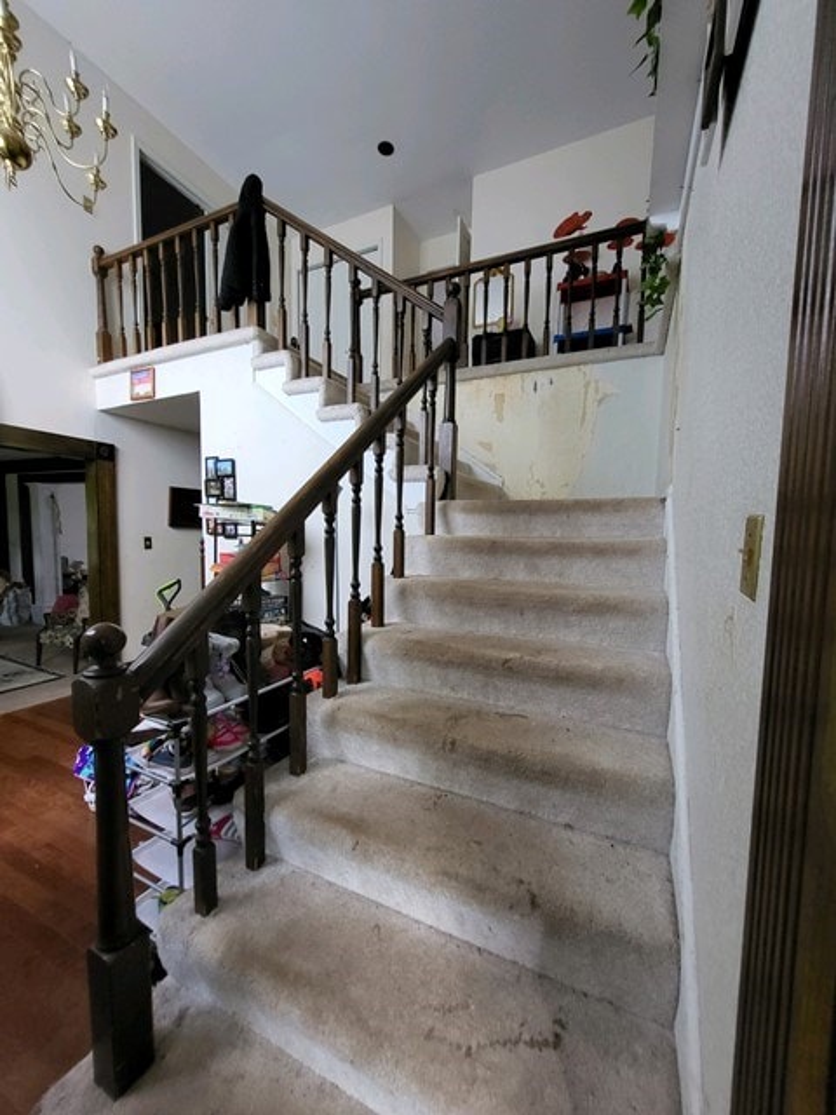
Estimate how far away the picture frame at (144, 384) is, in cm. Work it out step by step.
Opposite edges: (142, 367), (142, 401)
Physical size ≈ 24.8 cm
Apparent size = 401 − 367 = 34 px
Focal length ≈ 470 px
Depth = focal length × physical size ÷ apparent size = 470 × 24.8 ÷ 34 = 342.8 cm
